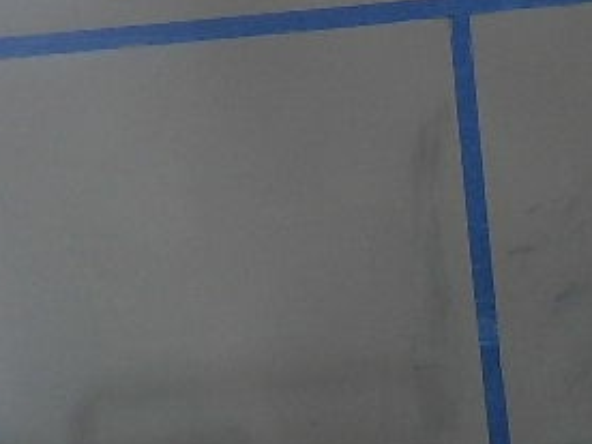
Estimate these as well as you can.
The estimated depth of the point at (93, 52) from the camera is 489 mm.
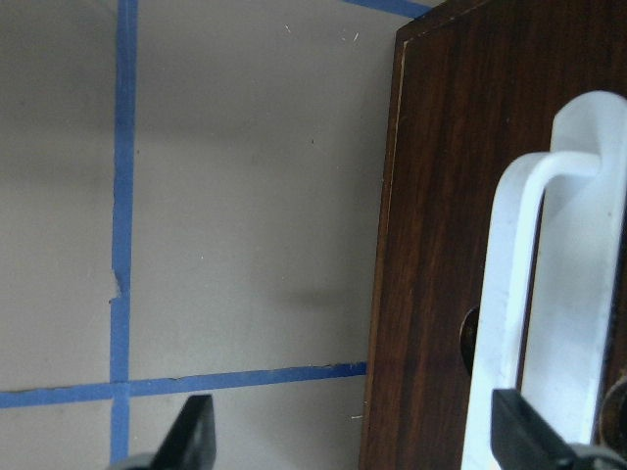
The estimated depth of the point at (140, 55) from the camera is 243 mm.
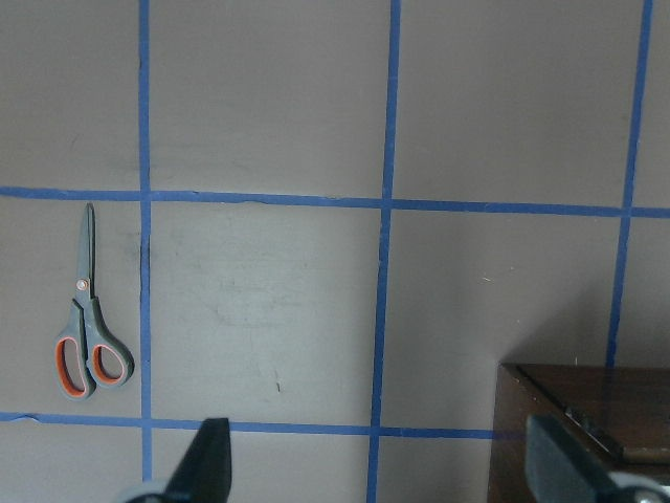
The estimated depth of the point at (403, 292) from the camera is 495 mm.
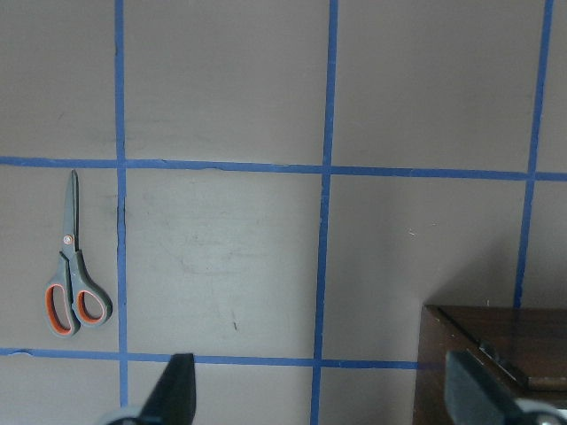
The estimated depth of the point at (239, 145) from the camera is 479 mm.
